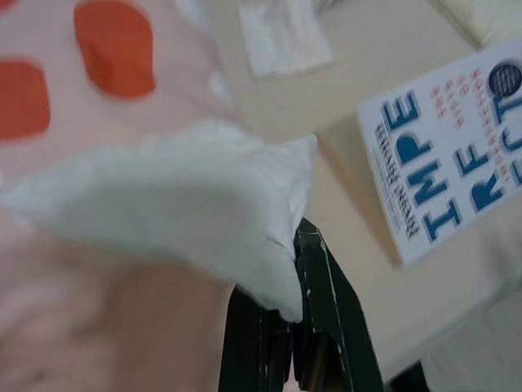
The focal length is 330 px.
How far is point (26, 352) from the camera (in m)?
0.167
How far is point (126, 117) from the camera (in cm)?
17.6
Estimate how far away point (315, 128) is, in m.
0.322
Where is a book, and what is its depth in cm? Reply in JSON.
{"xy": [439, 138], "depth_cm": 30.3}
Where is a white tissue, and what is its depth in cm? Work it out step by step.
Pixel: (285, 38)
Opposite edges: (246, 44), (320, 27)
Apparent size = sqrt((320 - 246)^2 + (44 - 27)^2) = 76 px
Physical size ≈ 8.4 cm
Distance = focal length * physical size / apparent size = 330 * 8.4 / 76 = 36.5 cm
